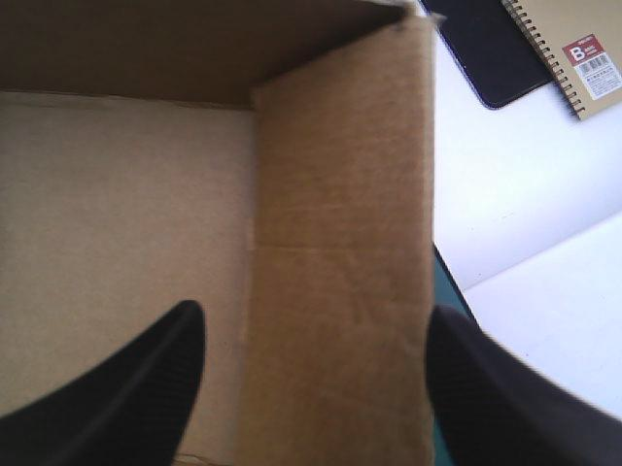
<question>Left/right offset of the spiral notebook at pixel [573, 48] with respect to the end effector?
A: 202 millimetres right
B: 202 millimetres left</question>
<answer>A</answer>
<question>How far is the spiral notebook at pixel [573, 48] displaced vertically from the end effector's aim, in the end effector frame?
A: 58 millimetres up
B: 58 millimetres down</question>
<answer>A</answer>
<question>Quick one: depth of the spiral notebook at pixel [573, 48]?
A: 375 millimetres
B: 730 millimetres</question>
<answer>A</answer>
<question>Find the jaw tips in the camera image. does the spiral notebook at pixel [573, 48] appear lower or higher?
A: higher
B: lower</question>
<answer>A</answer>
